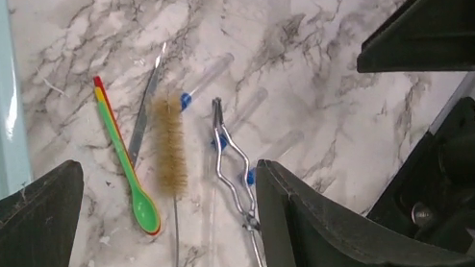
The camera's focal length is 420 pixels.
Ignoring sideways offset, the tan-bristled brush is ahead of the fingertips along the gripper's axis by 11.8 cm.
